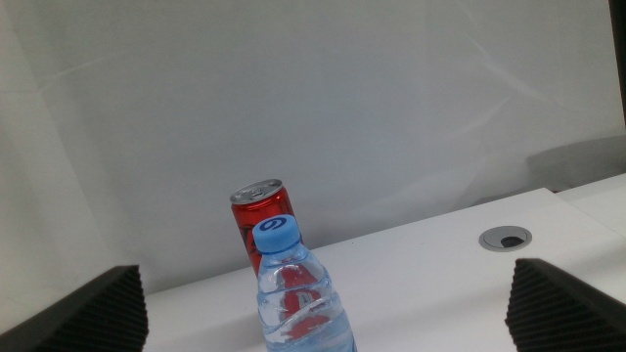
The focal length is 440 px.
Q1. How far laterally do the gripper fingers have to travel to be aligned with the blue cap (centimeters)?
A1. 3.0 cm left

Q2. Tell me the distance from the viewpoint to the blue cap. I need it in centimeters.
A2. 29.5 cm

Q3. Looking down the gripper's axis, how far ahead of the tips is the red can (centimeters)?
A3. 28.1 cm

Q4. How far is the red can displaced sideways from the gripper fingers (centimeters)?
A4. 5.5 cm left

